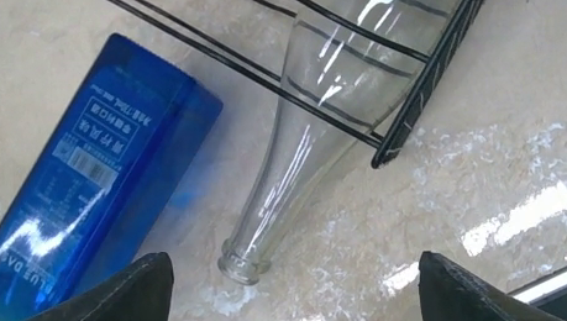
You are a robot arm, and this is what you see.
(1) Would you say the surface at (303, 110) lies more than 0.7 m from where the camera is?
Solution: Nope
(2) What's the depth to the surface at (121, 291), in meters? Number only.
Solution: 0.119
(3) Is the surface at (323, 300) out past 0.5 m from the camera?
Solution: Nope
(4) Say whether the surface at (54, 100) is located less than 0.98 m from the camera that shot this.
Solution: Yep
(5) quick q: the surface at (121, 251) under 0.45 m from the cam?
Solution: Yep
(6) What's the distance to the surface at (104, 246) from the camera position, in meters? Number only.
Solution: 0.298
